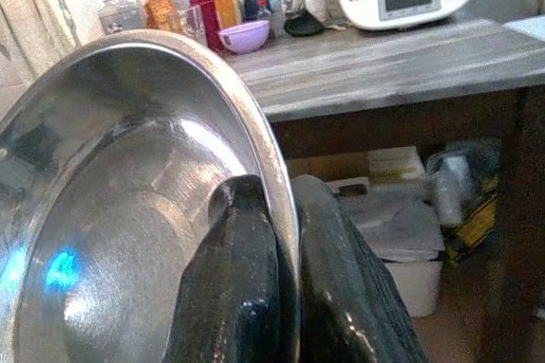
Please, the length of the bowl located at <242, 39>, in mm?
Best guess, 118 millimetres.
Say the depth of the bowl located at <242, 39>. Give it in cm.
Depth: 94.9 centimetres.
